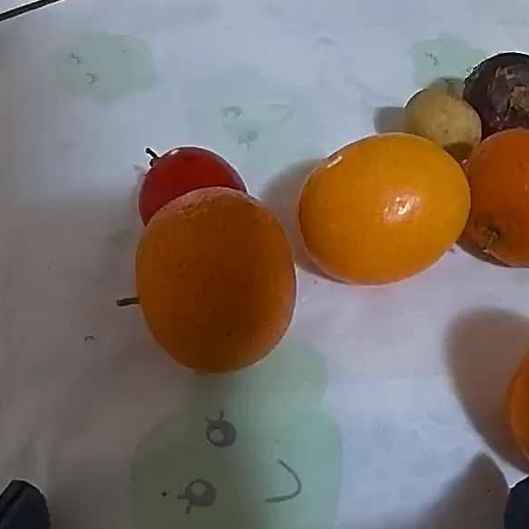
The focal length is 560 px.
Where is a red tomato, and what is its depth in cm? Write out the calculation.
Position in the image: (188, 169)
Edge pixels: (140, 189), (225, 160)
Apparent size = √((225 - 140)² + (189 - 160)²) = 90 px
True size ≈ 2.4 cm
Distance from the camera = focal length × true size / apparent size = 560 × 2.4 / 90 = 14.9 cm
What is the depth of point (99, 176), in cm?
17.5
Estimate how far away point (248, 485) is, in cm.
11.7
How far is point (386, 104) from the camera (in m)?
0.20
